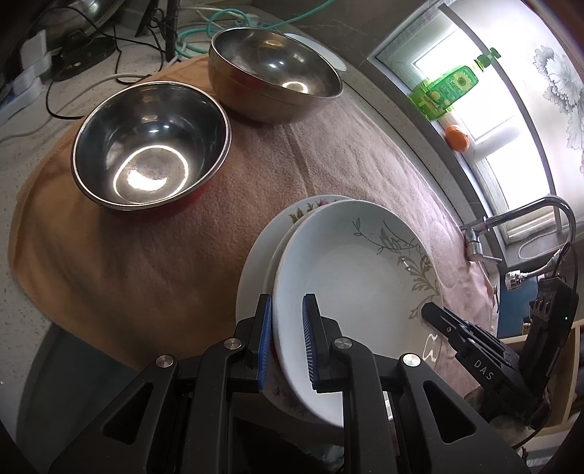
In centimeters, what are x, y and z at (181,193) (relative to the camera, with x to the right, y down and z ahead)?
(-5.8, -2.7, 11.0)

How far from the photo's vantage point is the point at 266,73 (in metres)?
0.20

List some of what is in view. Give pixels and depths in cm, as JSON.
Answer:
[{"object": "floral plate", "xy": [256, 270], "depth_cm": 14.2}]

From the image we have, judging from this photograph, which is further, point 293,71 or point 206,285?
point 293,71

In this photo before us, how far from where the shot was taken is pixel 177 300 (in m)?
0.14

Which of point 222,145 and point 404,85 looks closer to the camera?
point 222,145

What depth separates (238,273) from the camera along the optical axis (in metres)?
0.17

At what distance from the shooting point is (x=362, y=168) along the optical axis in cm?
27.0

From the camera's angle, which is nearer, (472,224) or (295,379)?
(295,379)

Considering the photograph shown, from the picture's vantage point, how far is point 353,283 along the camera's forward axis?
18.5 centimetres

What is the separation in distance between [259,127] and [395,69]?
20.11 inches

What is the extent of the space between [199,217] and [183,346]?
98 mm

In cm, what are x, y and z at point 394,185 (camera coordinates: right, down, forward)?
(15.6, -8.4, 29.7)

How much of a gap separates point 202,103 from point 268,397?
21.3 cm

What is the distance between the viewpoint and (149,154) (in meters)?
0.14

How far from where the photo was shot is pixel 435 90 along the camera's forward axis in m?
0.33

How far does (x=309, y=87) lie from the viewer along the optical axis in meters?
0.21

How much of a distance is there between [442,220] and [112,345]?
1.663 feet
